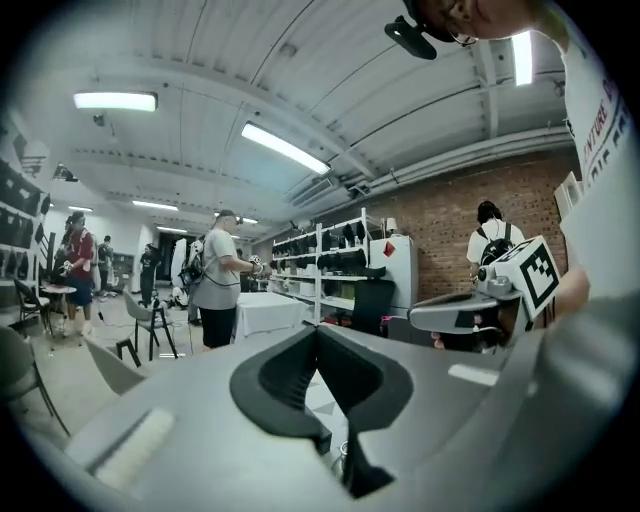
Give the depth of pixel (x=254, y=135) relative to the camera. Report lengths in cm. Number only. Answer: 132.2
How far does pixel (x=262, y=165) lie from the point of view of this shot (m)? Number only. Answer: 2.360
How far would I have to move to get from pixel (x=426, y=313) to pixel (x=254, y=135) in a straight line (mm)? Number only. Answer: 1947
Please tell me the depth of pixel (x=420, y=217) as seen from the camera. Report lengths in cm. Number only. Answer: 200.5
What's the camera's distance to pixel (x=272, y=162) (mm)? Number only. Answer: 2308
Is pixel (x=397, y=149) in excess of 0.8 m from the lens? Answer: yes
